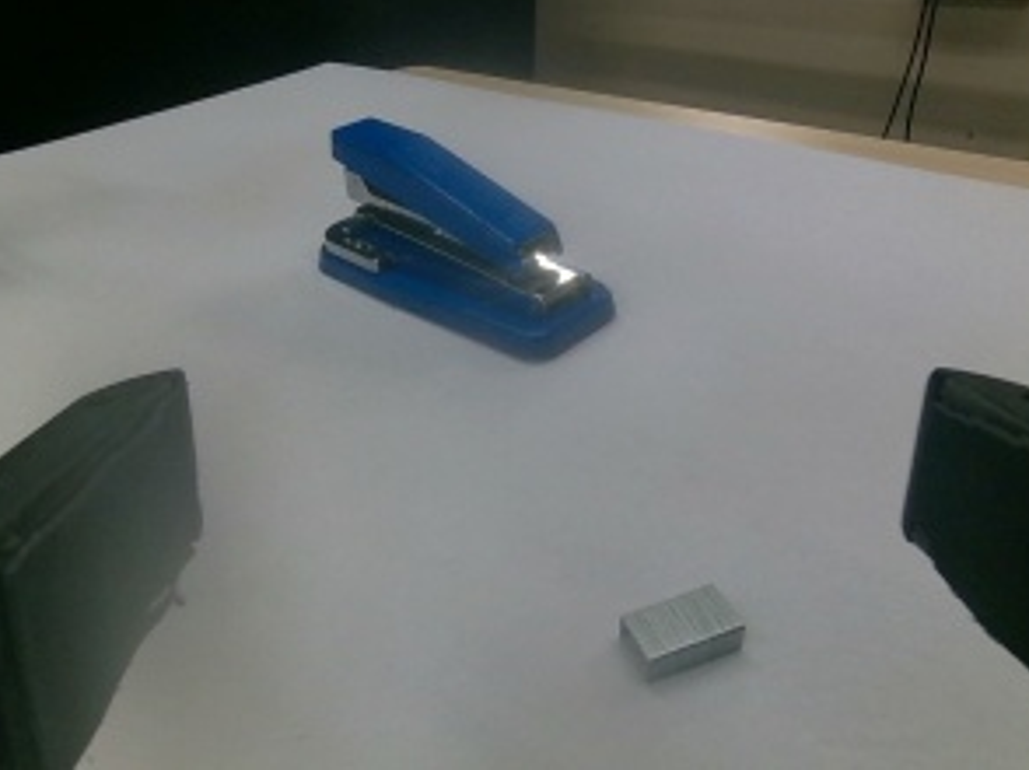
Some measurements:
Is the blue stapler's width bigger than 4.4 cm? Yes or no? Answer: yes
